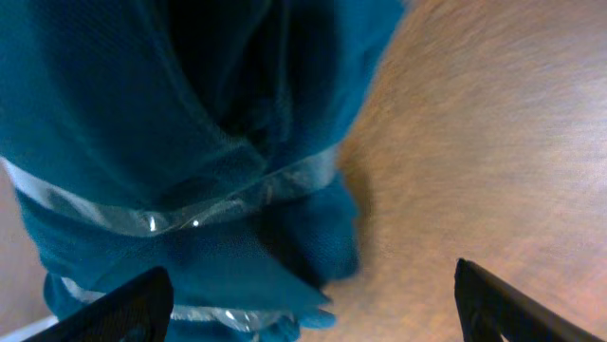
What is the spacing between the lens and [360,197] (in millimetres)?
173

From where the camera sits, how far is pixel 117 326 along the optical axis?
0.230 ft

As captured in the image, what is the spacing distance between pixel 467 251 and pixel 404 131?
68 mm

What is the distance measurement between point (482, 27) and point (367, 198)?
0.097m

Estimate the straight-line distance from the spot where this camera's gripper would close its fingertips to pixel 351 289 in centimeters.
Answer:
10.3

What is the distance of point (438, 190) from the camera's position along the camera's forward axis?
0.508 feet

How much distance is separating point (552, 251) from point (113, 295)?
17.3 centimetres

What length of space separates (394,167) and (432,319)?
0.087 meters

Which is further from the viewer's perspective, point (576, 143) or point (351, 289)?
point (351, 289)

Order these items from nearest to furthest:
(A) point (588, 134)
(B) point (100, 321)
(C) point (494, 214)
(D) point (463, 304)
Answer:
(B) point (100, 321), (D) point (463, 304), (A) point (588, 134), (C) point (494, 214)

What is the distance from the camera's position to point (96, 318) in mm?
64

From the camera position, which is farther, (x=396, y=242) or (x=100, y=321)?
(x=396, y=242)

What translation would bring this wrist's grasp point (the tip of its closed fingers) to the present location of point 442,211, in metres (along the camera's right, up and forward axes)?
(0.072, 0.014, 0.061)

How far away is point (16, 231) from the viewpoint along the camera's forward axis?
0.358 metres

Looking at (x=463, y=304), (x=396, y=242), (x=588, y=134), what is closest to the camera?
(x=463, y=304)

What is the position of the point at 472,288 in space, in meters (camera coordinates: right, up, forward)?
(0.047, -0.032, 0.083)

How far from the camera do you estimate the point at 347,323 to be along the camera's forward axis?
192mm

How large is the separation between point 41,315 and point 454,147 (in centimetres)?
48.5

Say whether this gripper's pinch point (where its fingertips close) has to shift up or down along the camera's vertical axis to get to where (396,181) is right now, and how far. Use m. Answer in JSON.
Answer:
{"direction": "up", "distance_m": 0.028}

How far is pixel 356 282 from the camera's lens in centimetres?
18.4

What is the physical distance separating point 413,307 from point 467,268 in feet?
0.326

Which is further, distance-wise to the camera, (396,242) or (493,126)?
(396,242)

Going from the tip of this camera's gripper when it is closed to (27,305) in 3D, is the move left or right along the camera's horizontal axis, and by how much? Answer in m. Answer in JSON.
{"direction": "left", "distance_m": 0.342}

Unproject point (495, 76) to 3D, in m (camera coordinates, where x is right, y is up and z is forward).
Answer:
(0.087, 0.041, 0.136)

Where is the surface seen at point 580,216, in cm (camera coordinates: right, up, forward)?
(12.2, -2.0, 13.2)

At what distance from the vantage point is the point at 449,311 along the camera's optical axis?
0.539 feet

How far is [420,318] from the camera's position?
0.560 ft
